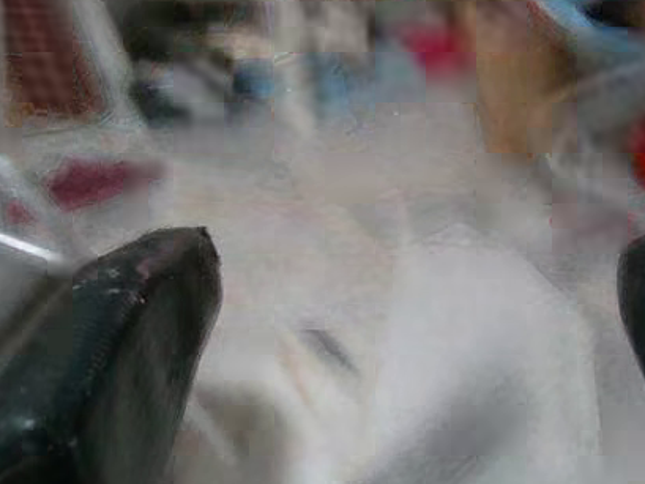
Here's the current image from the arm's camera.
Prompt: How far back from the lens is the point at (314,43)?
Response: 49.3 inches

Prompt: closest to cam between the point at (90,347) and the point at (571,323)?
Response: The point at (90,347)

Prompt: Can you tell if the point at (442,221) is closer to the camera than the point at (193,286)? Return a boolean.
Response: False

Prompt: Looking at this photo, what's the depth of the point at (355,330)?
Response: 37.8 inches

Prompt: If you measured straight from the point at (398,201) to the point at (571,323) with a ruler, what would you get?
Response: 14.7 inches

